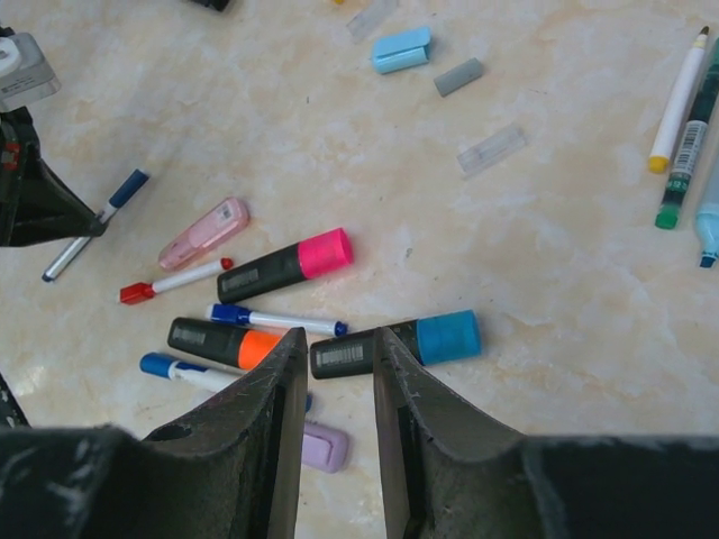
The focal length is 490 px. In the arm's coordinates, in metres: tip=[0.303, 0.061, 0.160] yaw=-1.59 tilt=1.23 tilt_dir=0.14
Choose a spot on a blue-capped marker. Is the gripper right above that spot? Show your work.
Blue-capped marker: at (446, 338)
Spot straight below the gripper: (448, 385)
Gap right in the picture ≈ 0.005 m
Gap up in the picture ≈ 0.024 m
Picture right, in the arm's axes = (cos(yaw), sin(yaw)) = (cos(-1.59), sin(-1.59)) = (-0.019, -1.000)
Picture up, in the arm's axes = (-sin(yaw), cos(yaw)) = (1.000, -0.019)
Move = gap right × picture right + gap up × picture up = 0.005 × (-0.019, -1.000) + 0.024 × (1.000, -0.019) = (0.024, -0.005) m
Target = tip + move = (0.303, 0.061) + (0.024, -0.005) = (0.327, 0.056) m
Distance to move = √(0.024² + (-0.005)²) = 0.025 m
Lined up (within 0.02 m)? 0.025 ≥ 0.02, so no
